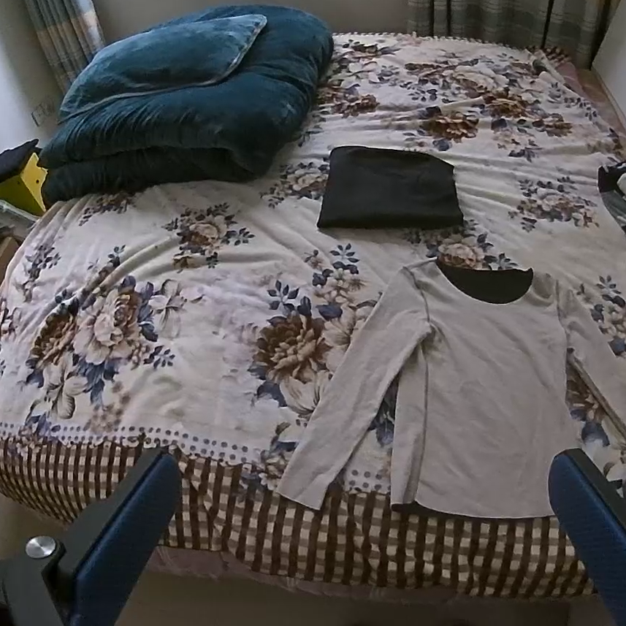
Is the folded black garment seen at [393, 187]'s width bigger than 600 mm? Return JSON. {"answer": false}
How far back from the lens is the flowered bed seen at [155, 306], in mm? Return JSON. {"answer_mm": 860}
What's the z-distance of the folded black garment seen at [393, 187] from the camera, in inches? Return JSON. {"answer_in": 38.2}
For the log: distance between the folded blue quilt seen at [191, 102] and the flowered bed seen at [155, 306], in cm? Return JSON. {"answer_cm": 50.2}
